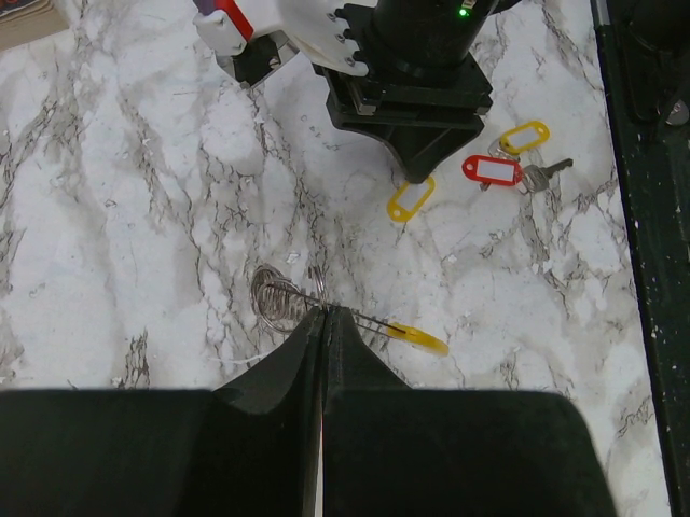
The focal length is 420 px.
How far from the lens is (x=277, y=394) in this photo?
7.4cm

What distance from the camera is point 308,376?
8.5cm

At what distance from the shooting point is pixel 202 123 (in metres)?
0.342

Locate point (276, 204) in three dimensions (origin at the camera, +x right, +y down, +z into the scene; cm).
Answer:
(-5.6, -4.7, 32.9)

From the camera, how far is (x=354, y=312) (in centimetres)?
31.1

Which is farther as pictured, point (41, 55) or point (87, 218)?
point (41, 55)

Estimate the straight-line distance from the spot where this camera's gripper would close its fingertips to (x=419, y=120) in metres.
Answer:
0.149

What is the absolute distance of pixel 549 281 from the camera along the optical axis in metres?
0.332

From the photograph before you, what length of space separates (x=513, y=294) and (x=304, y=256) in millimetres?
164

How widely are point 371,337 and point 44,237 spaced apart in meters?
0.251

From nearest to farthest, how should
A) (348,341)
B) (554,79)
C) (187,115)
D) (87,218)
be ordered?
(348,341) < (87,218) < (187,115) < (554,79)

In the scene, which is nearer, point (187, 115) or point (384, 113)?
point (384, 113)

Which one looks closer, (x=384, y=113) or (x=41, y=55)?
(x=384, y=113)

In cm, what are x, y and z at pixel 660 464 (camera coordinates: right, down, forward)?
(22.5, 14.5, 30.2)

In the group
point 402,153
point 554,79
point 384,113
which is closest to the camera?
point 384,113

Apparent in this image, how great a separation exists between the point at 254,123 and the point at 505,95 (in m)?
0.221

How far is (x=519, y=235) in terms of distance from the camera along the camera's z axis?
1.115 ft

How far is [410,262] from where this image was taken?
12.82 inches

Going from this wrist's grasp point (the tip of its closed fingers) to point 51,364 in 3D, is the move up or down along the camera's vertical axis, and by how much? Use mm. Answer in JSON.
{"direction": "down", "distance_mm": 50}

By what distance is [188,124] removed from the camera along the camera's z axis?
0.341 meters

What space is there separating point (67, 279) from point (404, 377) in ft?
0.828

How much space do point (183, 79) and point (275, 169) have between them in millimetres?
114

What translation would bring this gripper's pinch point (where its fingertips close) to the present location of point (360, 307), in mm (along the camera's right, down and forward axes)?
(16, 13, 164)

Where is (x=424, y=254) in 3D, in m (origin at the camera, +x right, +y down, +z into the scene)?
(0.058, -0.007, 0.328)

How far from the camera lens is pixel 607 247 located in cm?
34.4

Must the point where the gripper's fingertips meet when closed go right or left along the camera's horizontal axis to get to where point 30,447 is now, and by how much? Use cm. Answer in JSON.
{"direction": "left", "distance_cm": 1.6}

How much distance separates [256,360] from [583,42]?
414mm
